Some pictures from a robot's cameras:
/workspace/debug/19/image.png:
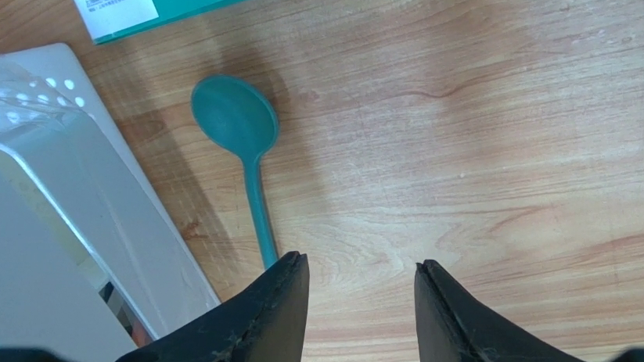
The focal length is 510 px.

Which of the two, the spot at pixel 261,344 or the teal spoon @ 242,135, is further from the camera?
the teal spoon @ 242,135
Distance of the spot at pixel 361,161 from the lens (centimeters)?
roughly 24.2 cm
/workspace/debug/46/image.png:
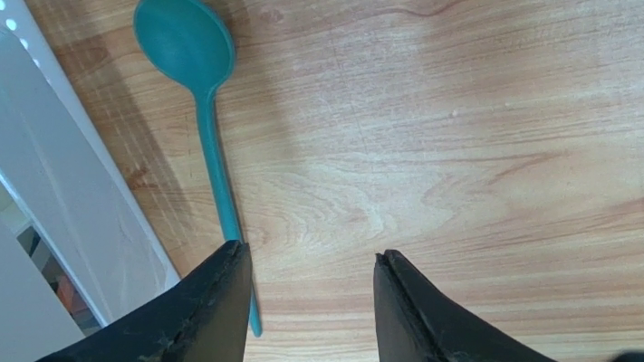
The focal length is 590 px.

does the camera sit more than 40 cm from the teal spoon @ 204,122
no
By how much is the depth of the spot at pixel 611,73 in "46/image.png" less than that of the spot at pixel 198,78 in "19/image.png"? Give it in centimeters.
5.5 cm
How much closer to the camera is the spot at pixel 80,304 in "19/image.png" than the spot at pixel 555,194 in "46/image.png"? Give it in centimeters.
4.1 cm
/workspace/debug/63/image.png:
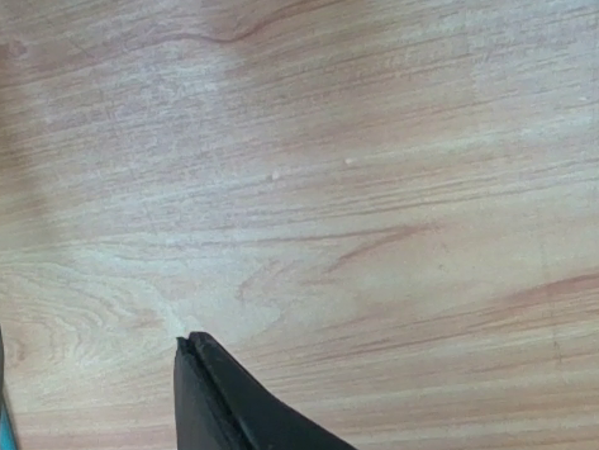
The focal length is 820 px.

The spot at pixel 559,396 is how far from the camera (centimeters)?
roughly 24.6 cm
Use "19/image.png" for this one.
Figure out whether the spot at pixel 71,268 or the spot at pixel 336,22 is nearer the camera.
the spot at pixel 71,268
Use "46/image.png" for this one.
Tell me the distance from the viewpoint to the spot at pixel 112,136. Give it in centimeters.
roughly 27.8 cm
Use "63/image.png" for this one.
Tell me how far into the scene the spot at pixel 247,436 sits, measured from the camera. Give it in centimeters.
roughly 9.3 cm
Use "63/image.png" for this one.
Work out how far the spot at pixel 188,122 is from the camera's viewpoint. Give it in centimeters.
roughly 21.8 cm
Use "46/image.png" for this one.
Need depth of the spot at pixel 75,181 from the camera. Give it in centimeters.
roughly 21.3 cm
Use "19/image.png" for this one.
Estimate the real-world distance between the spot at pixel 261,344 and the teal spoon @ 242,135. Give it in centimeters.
roughly 17.0 cm
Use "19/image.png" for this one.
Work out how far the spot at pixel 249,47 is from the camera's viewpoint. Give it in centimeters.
roughly 23.7 cm
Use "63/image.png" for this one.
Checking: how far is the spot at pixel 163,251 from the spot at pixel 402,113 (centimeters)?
roughly 7.6 cm
